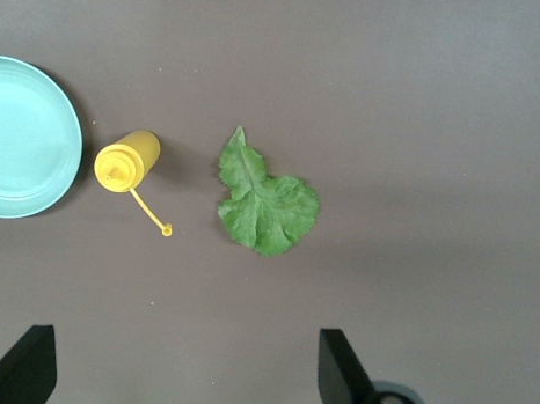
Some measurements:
- the yellow squeeze bottle in-plane gripper correction: 3.0 inches left, 1.7 inches up
- fingertips → the green lettuce leaf: 16.5 inches
